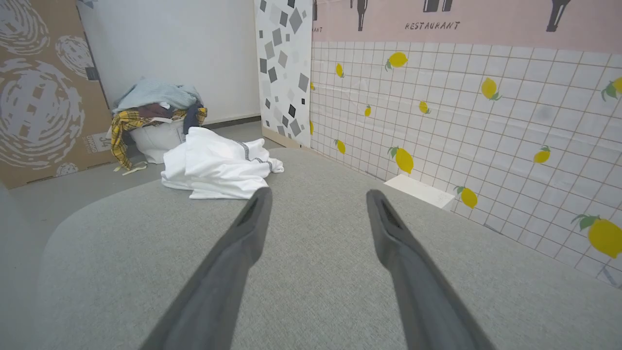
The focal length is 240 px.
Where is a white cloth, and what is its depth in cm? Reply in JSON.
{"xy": [216, 166], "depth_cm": 37.2}
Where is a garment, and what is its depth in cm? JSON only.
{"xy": [128, 120], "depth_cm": 117.0}
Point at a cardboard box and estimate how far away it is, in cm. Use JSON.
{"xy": [55, 118], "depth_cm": 112.9}
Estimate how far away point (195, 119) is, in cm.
135.2
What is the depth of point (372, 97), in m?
0.98
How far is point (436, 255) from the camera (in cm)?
28.9
